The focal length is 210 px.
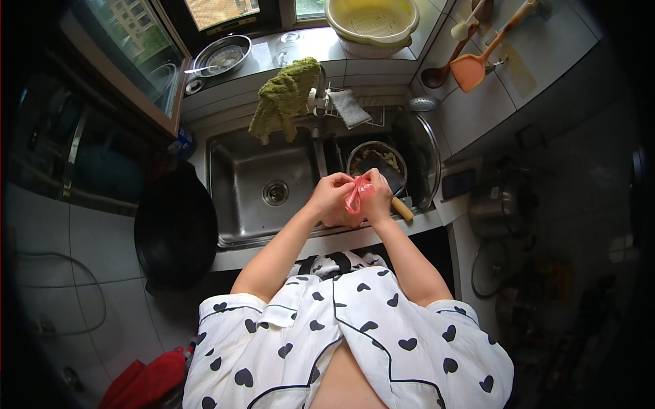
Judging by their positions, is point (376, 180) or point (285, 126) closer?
point (376, 180)

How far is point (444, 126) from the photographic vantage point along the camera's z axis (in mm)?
542

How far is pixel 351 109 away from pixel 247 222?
1.907 feet

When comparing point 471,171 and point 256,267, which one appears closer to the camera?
point 256,267

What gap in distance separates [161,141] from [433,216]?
86.0 centimetres

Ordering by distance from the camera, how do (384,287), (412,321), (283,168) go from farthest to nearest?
1. (283,168)
2. (384,287)
3. (412,321)

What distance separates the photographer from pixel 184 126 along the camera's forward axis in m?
0.619

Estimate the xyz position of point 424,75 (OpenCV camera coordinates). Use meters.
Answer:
(0.304, -0.369, 0.492)

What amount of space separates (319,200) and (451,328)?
1.083 ft

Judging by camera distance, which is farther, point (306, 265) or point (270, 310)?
point (306, 265)

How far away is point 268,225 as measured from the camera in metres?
0.824

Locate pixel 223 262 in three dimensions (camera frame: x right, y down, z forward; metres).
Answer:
(-0.311, 0.201, 0.582)

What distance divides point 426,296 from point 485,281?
19.78 inches

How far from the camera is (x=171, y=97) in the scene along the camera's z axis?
1.386ft

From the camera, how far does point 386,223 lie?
420 mm

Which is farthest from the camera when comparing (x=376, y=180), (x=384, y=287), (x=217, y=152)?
(x=217, y=152)

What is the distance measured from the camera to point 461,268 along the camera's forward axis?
586 mm

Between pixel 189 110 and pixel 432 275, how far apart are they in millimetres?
859

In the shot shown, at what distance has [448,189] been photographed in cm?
62.5

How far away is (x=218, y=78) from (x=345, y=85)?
428mm

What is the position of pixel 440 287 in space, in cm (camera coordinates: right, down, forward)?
(21.3, 16.1, 31.1)

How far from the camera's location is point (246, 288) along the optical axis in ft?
1.010

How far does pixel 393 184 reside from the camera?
659mm
